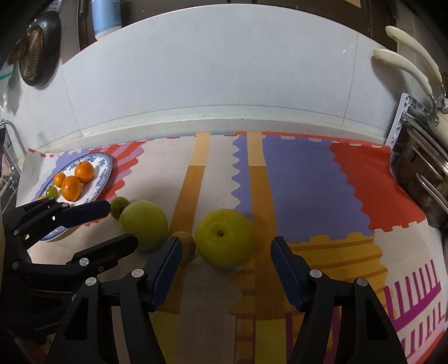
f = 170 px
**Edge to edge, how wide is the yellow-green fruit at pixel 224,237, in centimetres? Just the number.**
4.6

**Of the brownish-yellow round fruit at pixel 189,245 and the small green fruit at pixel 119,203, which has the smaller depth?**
brownish-yellow round fruit

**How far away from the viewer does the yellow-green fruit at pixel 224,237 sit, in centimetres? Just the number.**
12.2

